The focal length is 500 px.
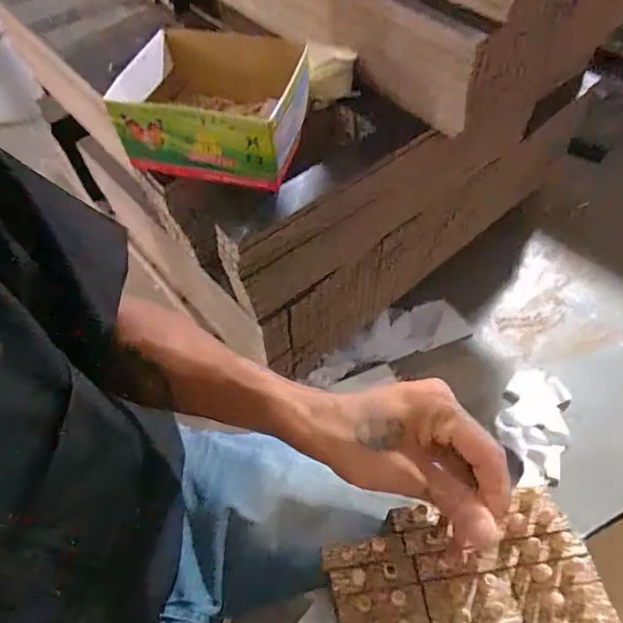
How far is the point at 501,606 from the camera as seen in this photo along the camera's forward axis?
1.019 feet

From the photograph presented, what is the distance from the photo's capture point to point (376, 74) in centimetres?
82.0

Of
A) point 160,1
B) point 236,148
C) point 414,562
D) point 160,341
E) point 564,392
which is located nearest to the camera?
point 414,562

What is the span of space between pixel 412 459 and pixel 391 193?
2.204ft

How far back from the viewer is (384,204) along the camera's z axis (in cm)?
89.5

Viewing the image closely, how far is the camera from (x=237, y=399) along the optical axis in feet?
1.139

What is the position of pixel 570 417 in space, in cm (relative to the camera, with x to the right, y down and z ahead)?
(55.4, 22.6, 107.3)

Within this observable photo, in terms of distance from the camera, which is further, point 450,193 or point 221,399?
point 450,193

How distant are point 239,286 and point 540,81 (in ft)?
2.246

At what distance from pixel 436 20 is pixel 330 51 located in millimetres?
210

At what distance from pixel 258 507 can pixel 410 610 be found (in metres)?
0.238

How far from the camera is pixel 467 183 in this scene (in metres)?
1.052

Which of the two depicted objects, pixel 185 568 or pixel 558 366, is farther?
pixel 558 366

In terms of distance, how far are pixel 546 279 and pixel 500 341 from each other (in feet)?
0.763

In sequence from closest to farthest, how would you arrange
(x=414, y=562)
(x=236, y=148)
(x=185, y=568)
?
(x=414, y=562)
(x=185, y=568)
(x=236, y=148)

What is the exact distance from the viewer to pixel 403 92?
0.811m

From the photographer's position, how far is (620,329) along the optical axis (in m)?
1.212

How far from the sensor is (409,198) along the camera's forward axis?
35.25 inches

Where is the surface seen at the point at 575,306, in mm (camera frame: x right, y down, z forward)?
(665, -13, 1269)

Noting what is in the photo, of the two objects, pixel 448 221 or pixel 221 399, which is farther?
pixel 448 221

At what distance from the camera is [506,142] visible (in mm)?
1014

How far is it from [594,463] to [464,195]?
61.5 cm

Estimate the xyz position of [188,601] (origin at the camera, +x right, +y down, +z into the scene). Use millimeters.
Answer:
(-120, 283, 488)
